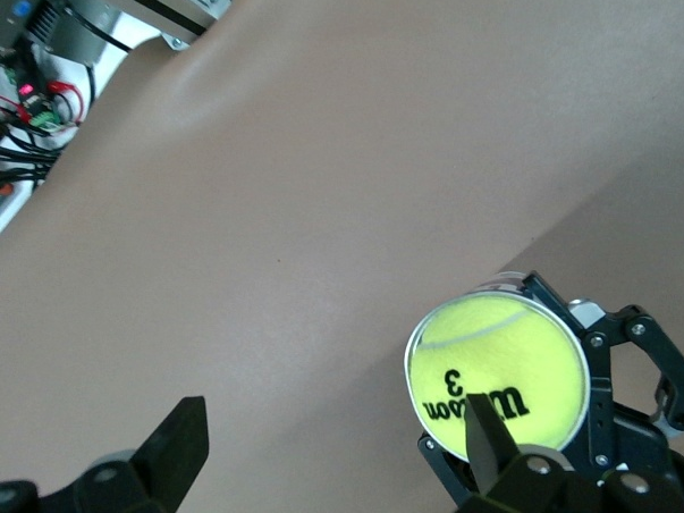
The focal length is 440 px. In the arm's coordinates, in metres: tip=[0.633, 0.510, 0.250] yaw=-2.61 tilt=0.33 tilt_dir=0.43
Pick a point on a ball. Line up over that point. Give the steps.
Ball: pixel (500, 386)
Going straight down, the gripper lands at: (440, 285)
Offset right in the image ~ 0.057 m
Offset up in the image ~ -0.005 m
Image right, in the arm's axes = (cos(yaw), sin(yaw)) = (cos(-2.61), sin(-2.61)) = (-0.862, -0.507)
Image up, in the arm's axes = (-sin(yaw), cos(yaw)) = (0.507, -0.862)
Move = offset right * image right + offset up * image up = 0.057 * (-0.862, -0.507) + (-0.005) * (0.507, -0.862) = (-0.052, -0.025) m
New position = tip + move = (0.633, 0.510) + (-0.052, -0.025) = (0.581, 0.485) m
Distance to move = sqrt((-0.052)**2 + (-0.025)**2) = 0.058 m
Already lined up (within 0.02 m)? 0.058 >= 0.02, so no
